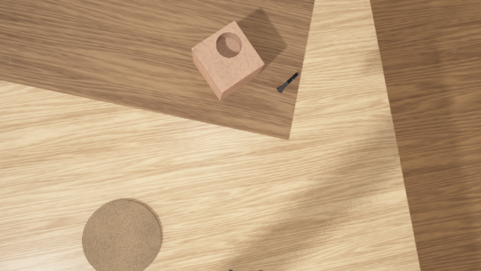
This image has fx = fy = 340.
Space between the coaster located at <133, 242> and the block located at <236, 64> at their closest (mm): 168
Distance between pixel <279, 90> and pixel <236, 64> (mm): 85
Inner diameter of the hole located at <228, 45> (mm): 31
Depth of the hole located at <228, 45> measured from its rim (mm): 18
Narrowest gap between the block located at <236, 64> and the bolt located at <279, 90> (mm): 31
